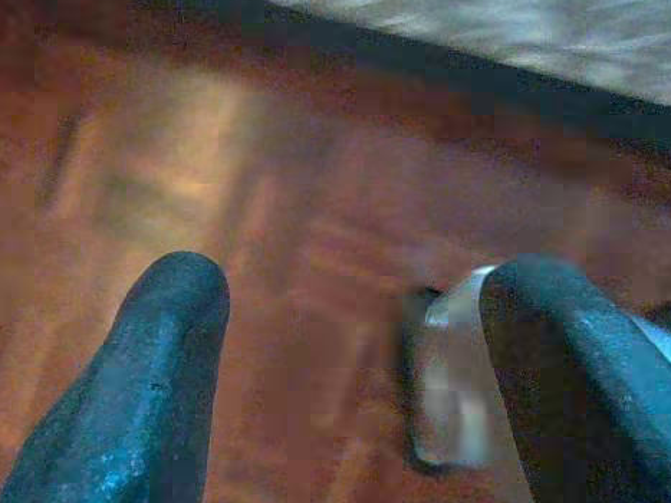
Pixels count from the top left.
[request] Need depth of the wooden floor at column 138, row 196 from the camera. Use mm. No need to be exact. Tell me briefly.
[reply] 672mm, roughly.
[request] Work out how far the spot at column 285, row 206 is from the camera's viewpoint. Use mm. No need to be exact. Tell me briefly.
[reply] About 660mm from the camera.
[request] In the actual world, the spot at column 216, row 180 is how far from the wooden floor at column 138, row 196? Use mm. No need to be exact. Tell me briefly.
[reply] About 95mm apart.
